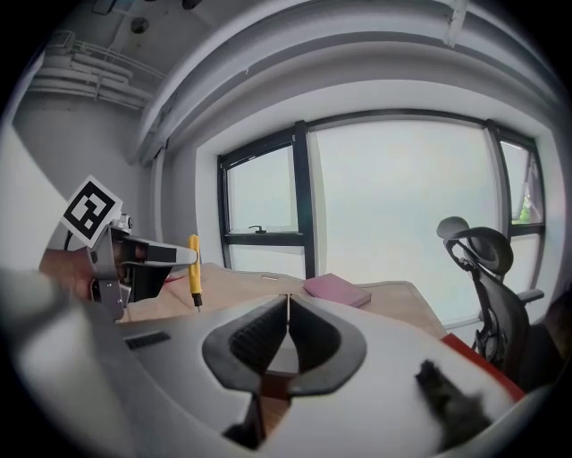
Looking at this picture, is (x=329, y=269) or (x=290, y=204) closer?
(x=329, y=269)

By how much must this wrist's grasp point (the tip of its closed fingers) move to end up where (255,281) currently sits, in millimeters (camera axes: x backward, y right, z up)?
(-568, -167, -228)

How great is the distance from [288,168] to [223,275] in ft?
3.021

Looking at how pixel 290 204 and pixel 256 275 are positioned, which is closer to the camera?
pixel 256 275

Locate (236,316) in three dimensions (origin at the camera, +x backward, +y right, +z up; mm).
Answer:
(-69, -31, -52)

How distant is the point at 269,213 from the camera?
3.828 feet

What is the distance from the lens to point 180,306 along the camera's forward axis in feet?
1.353

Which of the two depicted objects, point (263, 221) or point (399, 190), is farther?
point (263, 221)

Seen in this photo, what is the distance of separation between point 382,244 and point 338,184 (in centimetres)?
52.9

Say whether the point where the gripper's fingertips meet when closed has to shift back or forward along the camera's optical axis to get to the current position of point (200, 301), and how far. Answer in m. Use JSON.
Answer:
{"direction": "forward", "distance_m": 0.076}

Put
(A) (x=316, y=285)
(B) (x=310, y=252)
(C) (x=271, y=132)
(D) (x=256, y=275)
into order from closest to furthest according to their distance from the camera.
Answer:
(A) (x=316, y=285) < (D) (x=256, y=275) < (B) (x=310, y=252) < (C) (x=271, y=132)

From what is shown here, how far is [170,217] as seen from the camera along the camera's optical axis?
1.351 metres

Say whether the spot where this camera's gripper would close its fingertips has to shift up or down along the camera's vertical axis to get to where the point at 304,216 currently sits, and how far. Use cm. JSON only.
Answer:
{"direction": "up", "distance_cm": 13.8}

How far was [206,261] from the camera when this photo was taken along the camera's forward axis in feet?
3.749

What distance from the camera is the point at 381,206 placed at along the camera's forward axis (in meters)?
0.808

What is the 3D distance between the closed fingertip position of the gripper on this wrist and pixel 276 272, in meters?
1.114

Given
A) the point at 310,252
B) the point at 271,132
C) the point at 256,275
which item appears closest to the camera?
the point at 256,275

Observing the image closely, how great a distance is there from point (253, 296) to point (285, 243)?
57.4 cm

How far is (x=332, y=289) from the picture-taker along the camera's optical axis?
18.69 inches

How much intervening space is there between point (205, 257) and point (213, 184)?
718mm

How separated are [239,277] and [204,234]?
0.689 meters

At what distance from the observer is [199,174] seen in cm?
109.3

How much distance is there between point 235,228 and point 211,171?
2.111ft

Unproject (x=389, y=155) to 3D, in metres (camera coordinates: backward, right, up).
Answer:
(-0.746, 0.707, 0.511)

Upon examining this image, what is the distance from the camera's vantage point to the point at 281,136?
98.6 centimetres

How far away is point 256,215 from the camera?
4.022 ft

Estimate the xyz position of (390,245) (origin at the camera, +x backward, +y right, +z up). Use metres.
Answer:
(-0.801, 0.705, -0.120)
